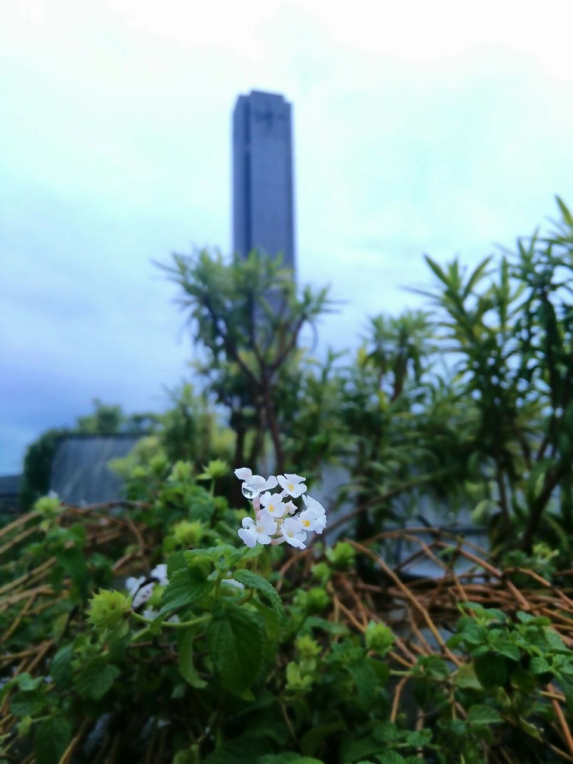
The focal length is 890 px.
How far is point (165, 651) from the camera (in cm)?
36.6
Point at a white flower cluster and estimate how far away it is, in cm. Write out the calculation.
Pixel: (279, 510)
Edges: (234, 473), (321, 532)
Size in pixels = sqrt((321 - 234)^2 + (532 - 473)^2) = 105 px
Actual size ≈ 3.3 cm
Depth = focal length * actual size / size in pixels = 890 * 3.3 / 105 = 28.0 cm
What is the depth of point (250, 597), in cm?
31.8
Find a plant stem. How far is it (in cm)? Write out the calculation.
Pixel: (174, 625)
Edges: (135, 619), (210, 619)
Size in pixels = 210 - 135 = 75 px
Actual size ≈ 2.6 cm
Depth = focal length * actual size / size in pixels = 890 * 2.6 / 75 = 30.9 cm
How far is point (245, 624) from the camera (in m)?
0.302
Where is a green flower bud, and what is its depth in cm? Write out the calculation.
Pixel: (110, 613)
Edges: (105, 590), (115, 638)
Size in pixels = sqrt((115 - 105)^2 + (638 - 590)^2) = 49 px
Actual size ≈ 1.8 cm
Depth = focal length * actual size / size in pixels = 890 * 1.8 / 49 = 32.7 cm
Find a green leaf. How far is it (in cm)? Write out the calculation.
Pixel: (236, 648)
Edges: (235, 606), (239, 695)
Size in pixels = sqrt((239 - 235)^2 + (695 - 606)^2) = 89 px
Actual size ≈ 3.0 cm
Depth = focal length * actual size / size in pixels = 890 * 3.0 / 89 = 30.0 cm
